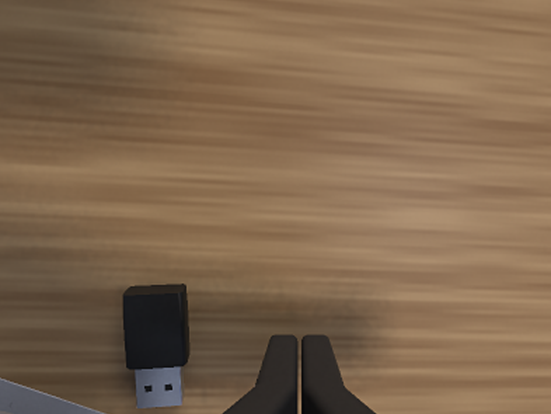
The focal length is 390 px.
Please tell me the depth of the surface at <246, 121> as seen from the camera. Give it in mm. around 107 millimetres
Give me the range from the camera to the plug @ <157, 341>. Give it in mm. around 107 millimetres
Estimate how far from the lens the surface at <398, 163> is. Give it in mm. around 111 millimetres
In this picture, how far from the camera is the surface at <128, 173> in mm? around 107 millimetres
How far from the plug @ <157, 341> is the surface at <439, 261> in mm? around 82 millimetres
